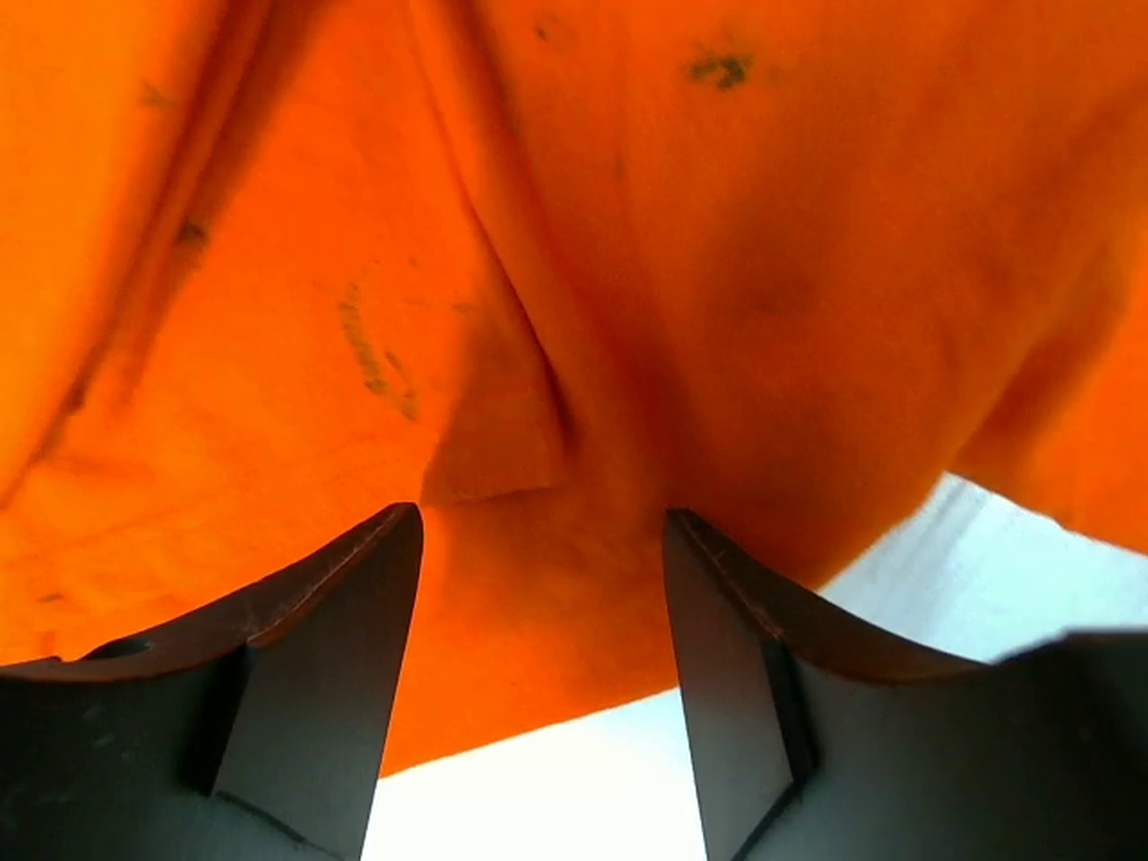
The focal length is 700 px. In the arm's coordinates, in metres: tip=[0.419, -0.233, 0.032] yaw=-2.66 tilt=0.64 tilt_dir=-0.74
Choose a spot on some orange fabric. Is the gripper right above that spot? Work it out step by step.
Orange fabric: at (560, 269)
Where the gripper would land: (544, 516)
Gap right in the picture ≈ 0.005 m
Gap up in the picture ≈ 0.052 m
Picture right, in the arm's axes = (cos(yaw), sin(yaw)) = (cos(-2.66), sin(-2.66)) = (-0.886, -0.463)
Picture up, in the arm's axes = (-sin(yaw), cos(yaw)) = (0.463, -0.886)
Move = gap right * picture right + gap up * picture up = 0.005 * (-0.886, -0.463) + 0.052 * (0.463, -0.886) = (0.020, -0.048) m
New position = tip + move = (0.419, -0.233) + (0.020, -0.048) = (0.439, -0.281) m
Length of the move = sqrt(0.020^2 + (-0.048)^2) = 0.052 m
Lined up (within 0.02 m)? 0.052 >= 0.02, so no
